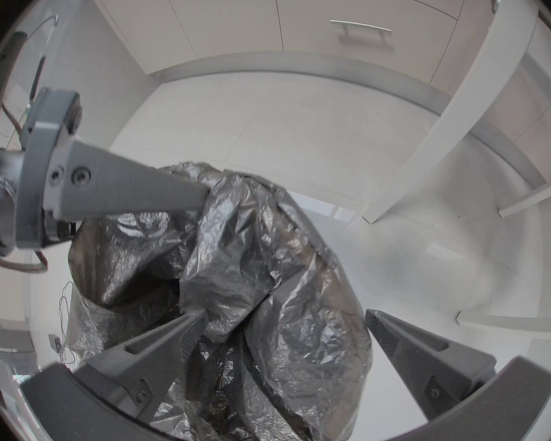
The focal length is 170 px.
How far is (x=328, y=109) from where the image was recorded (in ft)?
1.41

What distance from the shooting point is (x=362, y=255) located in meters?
0.30

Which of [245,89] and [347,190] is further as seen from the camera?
[245,89]

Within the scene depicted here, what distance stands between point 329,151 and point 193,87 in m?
0.69

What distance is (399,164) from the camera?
34.5 cm

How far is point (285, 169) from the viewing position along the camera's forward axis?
38.7 cm

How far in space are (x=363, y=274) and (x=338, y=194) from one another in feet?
0.58

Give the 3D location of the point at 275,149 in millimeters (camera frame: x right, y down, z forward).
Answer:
(-2, -180, 410)

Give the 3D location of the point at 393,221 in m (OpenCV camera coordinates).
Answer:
(0.252, -0.001, 0.310)

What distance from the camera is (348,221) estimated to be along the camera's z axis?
327 mm

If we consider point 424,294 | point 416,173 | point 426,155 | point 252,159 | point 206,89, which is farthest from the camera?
point 206,89

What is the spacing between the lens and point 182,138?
1.612 feet

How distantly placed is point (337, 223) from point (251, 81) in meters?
0.62

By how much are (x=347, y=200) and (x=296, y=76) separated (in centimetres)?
52.2

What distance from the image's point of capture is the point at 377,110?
1.329ft

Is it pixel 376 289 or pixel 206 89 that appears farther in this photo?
pixel 206 89

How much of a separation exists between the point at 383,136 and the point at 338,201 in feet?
0.80

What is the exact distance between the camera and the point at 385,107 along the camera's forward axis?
40.6cm

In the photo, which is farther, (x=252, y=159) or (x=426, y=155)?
(x=252, y=159)

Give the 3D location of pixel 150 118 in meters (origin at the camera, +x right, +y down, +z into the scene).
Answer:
(-0.568, -0.464, 0.592)

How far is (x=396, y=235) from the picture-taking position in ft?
0.98

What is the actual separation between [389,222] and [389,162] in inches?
6.19

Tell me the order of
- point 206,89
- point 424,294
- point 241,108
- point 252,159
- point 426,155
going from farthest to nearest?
1. point 206,89
2. point 241,108
3. point 252,159
4. point 424,294
5. point 426,155
